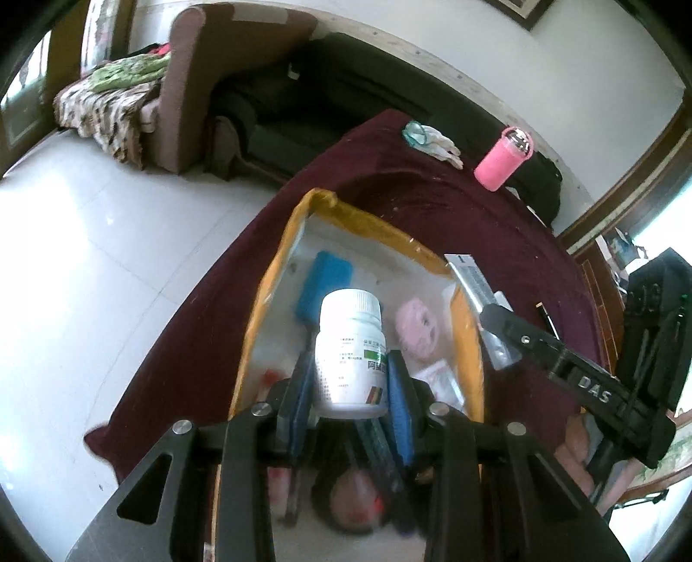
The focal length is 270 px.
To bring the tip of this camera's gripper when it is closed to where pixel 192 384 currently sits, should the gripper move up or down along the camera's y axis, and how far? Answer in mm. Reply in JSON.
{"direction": "down", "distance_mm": 25}

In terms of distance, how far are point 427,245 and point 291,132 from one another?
0.967m

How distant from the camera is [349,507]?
4.97 inches

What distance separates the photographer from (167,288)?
2.643 feet

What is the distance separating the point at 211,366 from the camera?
156 millimetres

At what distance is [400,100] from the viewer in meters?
1.139

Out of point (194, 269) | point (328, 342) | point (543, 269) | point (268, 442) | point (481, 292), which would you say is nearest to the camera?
point (268, 442)

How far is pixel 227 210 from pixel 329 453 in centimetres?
117.4

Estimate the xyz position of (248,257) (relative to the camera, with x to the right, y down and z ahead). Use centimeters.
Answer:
(-8.1, -2.9, 20.5)

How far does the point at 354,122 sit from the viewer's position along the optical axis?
123.7cm

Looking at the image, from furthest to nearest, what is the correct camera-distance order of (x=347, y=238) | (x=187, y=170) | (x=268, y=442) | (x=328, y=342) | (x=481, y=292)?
(x=187, y=170) → (x=347, y=238) → (x=481, y=292) → (x=328, y=342) → (x=268, y=442)

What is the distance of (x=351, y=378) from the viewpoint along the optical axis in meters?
0.097

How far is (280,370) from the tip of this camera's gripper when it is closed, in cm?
5.9

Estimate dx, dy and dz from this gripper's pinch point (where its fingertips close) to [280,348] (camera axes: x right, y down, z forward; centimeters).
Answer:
(-4.6, 0.3, 4.4)

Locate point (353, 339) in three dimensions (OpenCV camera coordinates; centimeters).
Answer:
(0.2, 1.9, 10.7)

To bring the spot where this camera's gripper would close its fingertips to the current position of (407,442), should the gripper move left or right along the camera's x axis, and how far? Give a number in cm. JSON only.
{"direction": "right", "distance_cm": 1.8}

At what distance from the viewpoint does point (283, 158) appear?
101.7 centimetres

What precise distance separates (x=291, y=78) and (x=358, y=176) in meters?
1.215

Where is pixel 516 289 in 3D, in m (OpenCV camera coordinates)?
(0.282, -0.006, 0.381)

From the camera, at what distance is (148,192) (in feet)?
3.061

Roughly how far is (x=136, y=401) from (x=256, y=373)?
9.0 centimetres

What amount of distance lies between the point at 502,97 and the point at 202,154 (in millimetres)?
1739

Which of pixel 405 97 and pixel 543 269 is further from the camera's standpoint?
pixel 405 97

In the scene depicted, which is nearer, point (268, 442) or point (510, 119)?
point (268, 442)

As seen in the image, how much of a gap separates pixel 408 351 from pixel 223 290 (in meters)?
0.153

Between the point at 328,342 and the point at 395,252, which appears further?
the point at 395,252

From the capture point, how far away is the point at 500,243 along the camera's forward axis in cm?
43.5
